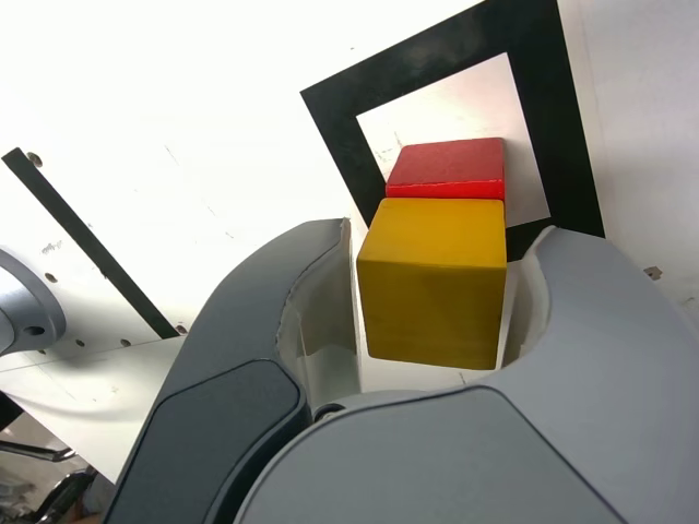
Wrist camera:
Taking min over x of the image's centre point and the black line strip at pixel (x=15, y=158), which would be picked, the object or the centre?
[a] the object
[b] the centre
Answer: a
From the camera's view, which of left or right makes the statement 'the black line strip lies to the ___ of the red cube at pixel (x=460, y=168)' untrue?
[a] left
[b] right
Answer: b
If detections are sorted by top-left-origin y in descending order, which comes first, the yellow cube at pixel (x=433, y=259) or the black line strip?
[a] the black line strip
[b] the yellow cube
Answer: b
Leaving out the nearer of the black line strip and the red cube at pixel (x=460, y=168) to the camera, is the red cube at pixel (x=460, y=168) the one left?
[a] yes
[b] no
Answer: b
